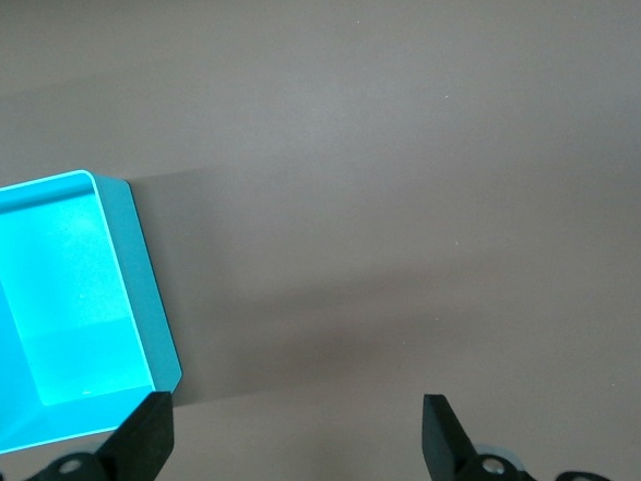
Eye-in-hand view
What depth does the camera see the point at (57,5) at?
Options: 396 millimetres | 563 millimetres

563 millimetres

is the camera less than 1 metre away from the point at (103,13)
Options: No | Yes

Yes

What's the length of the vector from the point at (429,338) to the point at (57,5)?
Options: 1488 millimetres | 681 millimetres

681 millimetres

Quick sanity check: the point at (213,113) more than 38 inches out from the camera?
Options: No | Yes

No

